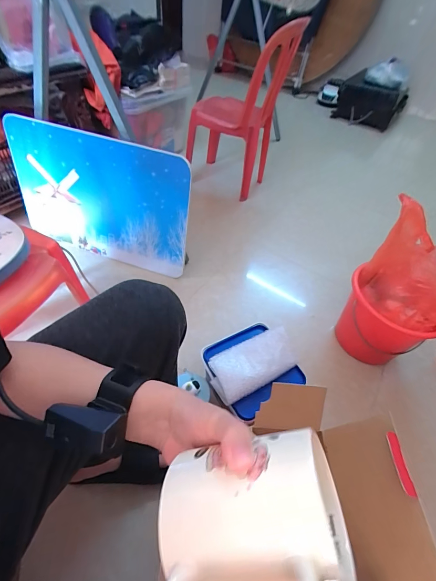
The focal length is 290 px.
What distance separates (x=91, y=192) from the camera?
86.2cm

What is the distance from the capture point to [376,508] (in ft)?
1.24

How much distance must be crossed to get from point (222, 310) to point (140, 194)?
1.373 feet

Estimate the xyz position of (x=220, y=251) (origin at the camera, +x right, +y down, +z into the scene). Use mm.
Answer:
(11, -145, 1102)

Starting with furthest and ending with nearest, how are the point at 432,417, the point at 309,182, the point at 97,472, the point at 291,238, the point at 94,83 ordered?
the point at 309,182
the point at 291,238
the point at 94,83
the point at 432,417
the point at 97,472

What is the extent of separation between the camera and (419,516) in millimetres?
338

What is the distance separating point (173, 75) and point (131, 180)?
0.61 m

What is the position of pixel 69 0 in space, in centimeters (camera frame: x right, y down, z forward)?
(-28.2, -54.9, 55.6)

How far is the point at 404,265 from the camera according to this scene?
658mm

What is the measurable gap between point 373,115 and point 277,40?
1.57m

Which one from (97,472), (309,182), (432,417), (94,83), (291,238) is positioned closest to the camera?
(97,472)

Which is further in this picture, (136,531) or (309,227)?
(309,227)

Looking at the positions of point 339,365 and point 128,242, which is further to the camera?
point 128,242

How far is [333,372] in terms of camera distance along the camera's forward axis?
0.82m

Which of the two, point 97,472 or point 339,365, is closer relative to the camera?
point 97,472

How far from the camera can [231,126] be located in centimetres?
109.7

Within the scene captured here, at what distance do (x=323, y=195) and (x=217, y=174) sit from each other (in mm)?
525

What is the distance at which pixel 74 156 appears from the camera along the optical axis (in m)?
0.80

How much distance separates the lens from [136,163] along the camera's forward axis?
78.2cm

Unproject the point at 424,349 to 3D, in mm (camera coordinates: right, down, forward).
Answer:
(618, 175, 879)

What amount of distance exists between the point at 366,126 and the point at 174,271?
2.15 metres

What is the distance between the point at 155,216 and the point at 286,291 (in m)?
0.49

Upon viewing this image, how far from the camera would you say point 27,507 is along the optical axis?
12.31 inches
